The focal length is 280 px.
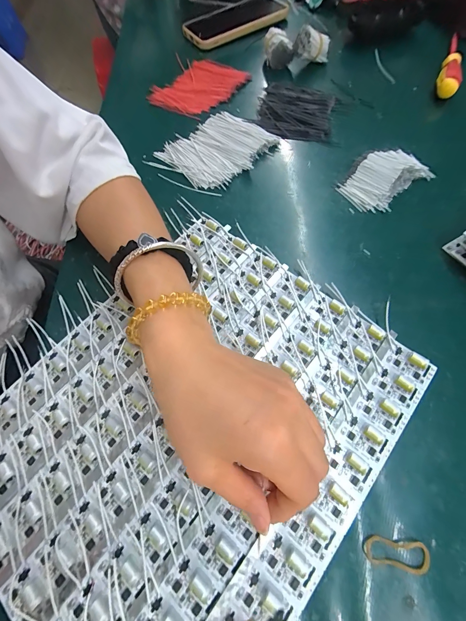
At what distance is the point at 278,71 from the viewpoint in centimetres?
42.6

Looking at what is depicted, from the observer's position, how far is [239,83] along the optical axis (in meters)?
0.402

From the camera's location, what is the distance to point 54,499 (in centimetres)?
18.9

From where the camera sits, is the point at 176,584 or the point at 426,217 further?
the point at 426,217

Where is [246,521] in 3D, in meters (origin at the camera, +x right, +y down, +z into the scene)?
(0.008, 0.133, 0.178)

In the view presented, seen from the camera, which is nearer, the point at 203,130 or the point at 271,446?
the point at 271,446

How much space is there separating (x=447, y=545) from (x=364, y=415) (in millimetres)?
82

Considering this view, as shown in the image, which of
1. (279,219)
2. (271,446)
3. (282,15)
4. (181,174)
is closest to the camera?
(271,446)

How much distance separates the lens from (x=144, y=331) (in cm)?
16.8

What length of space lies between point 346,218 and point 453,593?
0.935ft

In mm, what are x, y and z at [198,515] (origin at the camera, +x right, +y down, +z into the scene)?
(-22, 129, 179)

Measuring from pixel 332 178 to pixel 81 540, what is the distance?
1.243 feet

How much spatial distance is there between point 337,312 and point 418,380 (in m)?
0.077

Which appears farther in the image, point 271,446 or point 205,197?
point 205,197

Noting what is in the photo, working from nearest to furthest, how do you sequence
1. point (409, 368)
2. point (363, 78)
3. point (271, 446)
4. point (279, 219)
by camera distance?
point (271, 446), point (409, 368), point (279, 219), point (363, 78)

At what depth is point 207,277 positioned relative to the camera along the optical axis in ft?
0.837

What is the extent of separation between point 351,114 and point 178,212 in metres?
0.270

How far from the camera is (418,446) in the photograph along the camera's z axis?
19.7 centimetres

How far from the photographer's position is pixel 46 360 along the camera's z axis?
0.234 metres

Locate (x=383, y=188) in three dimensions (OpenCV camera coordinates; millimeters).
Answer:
(154, -125, 291)

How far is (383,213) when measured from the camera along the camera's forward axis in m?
0.287

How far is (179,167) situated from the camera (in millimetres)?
330

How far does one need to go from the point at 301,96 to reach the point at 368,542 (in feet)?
1.541
